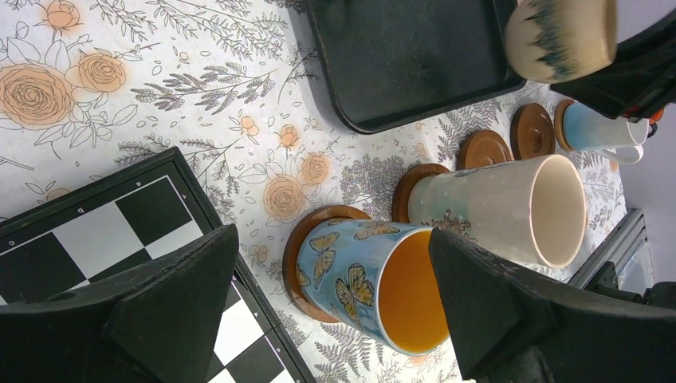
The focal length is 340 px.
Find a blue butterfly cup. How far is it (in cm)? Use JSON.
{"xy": [367, 279], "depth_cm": 21.0}
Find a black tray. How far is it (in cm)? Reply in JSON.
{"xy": [411, 53], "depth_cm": 39.1}
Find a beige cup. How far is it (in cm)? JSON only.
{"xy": [562, 31], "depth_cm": 32.0}
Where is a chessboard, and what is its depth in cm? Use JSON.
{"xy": [123, 221], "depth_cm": 22.1}
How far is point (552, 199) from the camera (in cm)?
30.6
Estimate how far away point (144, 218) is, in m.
0.227
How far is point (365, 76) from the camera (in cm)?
35.5
